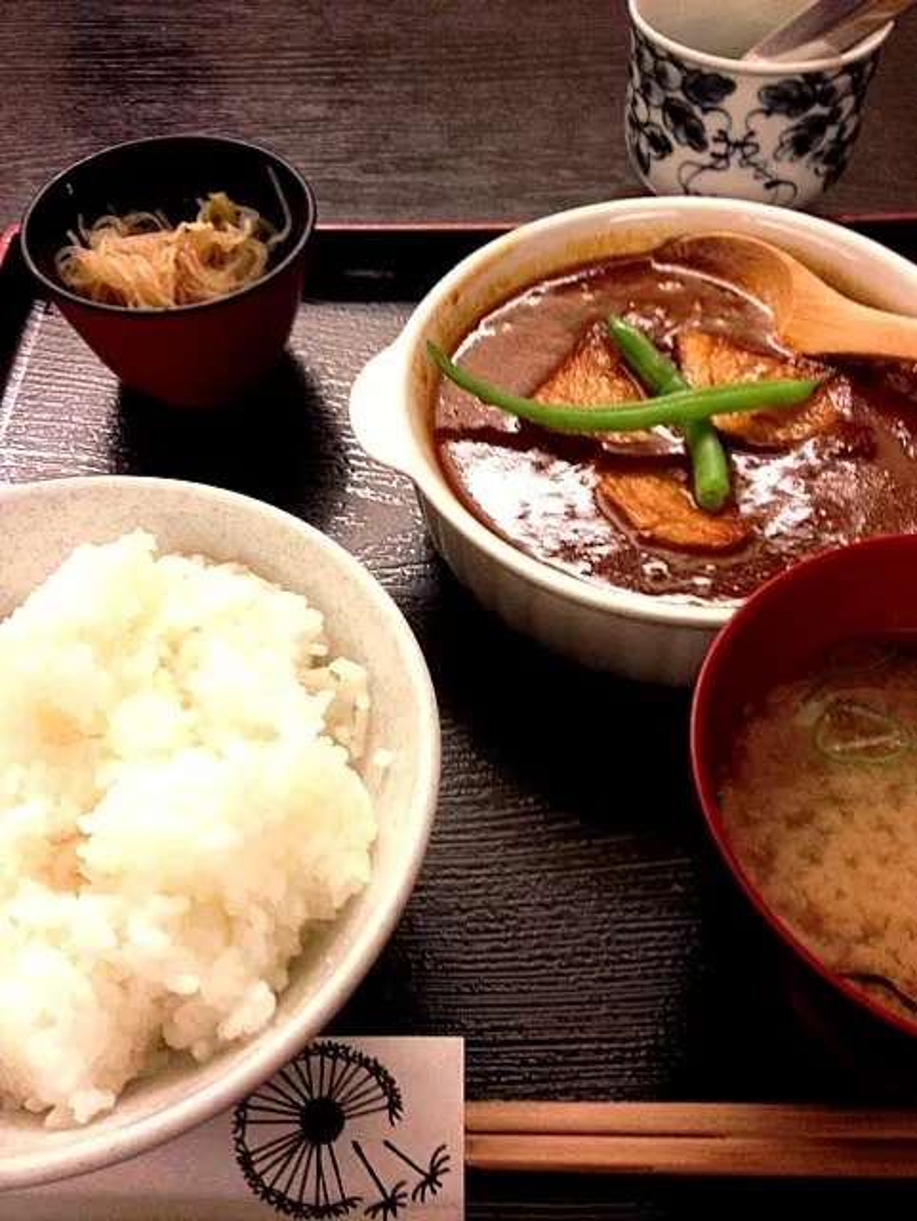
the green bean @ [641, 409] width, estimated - 0.3 in.
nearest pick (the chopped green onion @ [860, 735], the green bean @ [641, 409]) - The chopped green onion.
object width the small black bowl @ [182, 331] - 3.0 in.
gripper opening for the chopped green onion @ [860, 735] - 0.5 in.
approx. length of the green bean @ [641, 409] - 3.8 in.
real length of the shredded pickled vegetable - 2.6 in.
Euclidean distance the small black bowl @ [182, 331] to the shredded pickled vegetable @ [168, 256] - 1.3 in.
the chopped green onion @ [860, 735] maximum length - 0.9 in.
